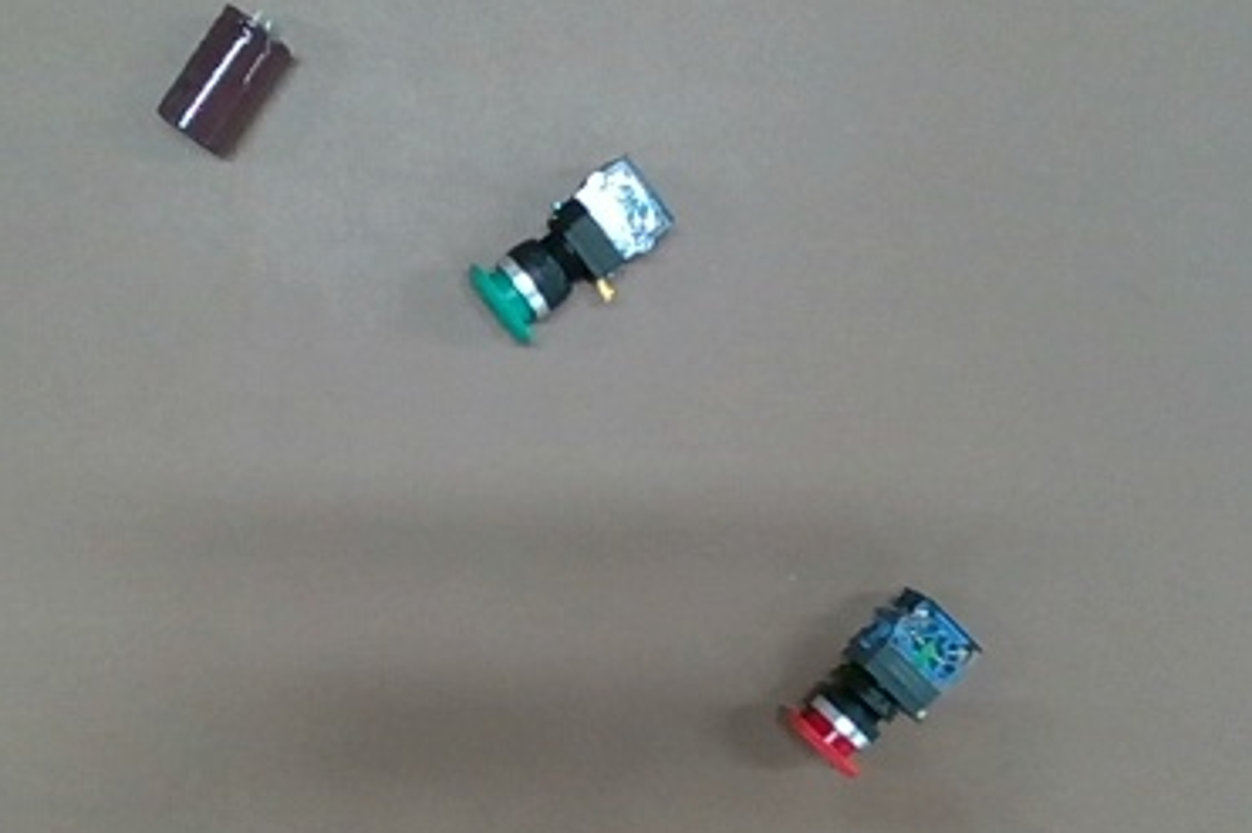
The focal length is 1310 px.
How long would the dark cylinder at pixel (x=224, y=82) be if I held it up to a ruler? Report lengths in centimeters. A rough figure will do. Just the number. 5
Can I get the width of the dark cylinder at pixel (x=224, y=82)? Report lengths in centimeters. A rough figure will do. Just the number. 3
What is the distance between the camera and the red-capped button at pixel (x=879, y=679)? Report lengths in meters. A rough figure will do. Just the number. 0.53
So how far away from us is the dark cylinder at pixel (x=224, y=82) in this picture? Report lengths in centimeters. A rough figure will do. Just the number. 50
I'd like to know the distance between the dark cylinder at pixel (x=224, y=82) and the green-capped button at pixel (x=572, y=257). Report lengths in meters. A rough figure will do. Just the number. 0.15
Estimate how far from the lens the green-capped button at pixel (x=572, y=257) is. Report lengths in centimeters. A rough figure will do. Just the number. 51
